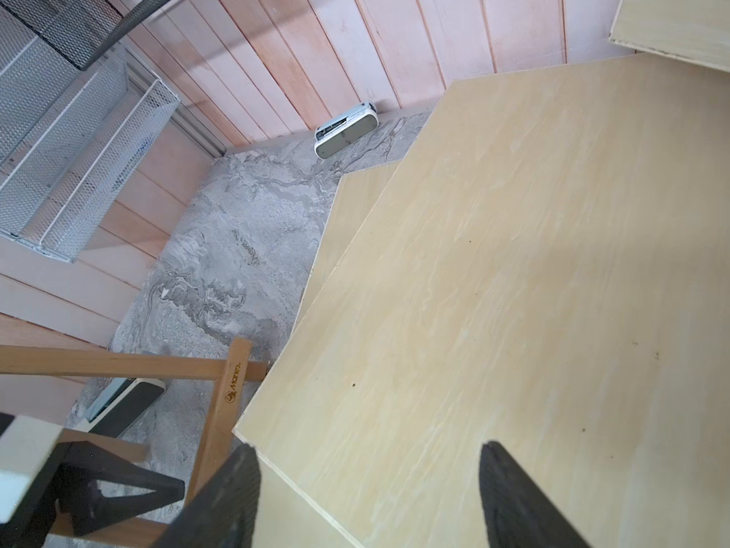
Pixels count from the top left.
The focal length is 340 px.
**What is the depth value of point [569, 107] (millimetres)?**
322 mm.

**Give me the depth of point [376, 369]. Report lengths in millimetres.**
256 mm.

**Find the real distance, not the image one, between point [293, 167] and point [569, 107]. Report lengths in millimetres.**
418 mm.

